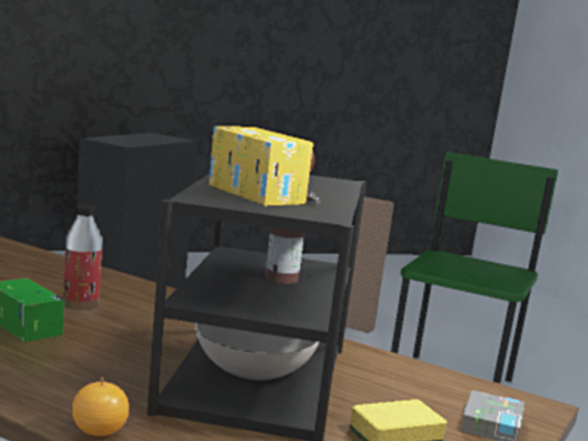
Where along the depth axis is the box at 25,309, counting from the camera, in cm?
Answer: About 123.4cm.
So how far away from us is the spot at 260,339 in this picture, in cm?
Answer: About 127.3cm.
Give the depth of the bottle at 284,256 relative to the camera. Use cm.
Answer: About 118.2cm.
